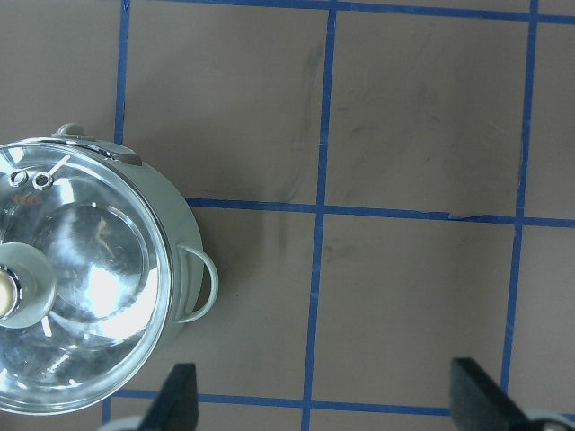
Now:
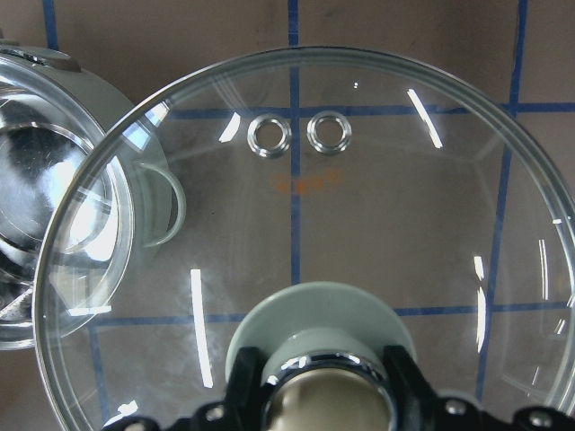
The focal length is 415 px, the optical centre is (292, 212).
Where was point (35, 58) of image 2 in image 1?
[108, 153]
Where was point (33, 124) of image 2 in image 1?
[93, 204]
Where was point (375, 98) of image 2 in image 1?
[393, 203]
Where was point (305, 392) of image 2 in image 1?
out of view
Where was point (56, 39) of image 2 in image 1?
[122, 134]
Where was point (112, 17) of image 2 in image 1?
[172, 121]
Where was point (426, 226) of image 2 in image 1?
[437, 325]
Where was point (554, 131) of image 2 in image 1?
[559, 244]
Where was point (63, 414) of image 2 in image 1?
out of view
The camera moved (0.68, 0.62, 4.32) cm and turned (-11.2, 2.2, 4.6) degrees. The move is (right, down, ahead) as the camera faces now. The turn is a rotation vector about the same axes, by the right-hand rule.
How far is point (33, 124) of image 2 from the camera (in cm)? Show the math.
In image 1: (93, 204)
Lens distortion: small
Corrected for the turn = (93, 204) rotated by (11.2, -2.2, -4.6) degrees = (66, 138)
Shift in x = 66 - 33 = 33 px
Pixels from centre = 66 - 292 = -226 px
Depth = (focal length * move right - pixels from centre * move ahead) / shift = (415 * 0.68 - (-226) * 4.32) / 33 = (282.2 - (-976.32)) / 33 = 1258.52 / 33 = 38.1 cm
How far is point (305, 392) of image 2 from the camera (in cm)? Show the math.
In image 1: out of view, so can't triangulate
Estimated depth ~ 12.3 cm
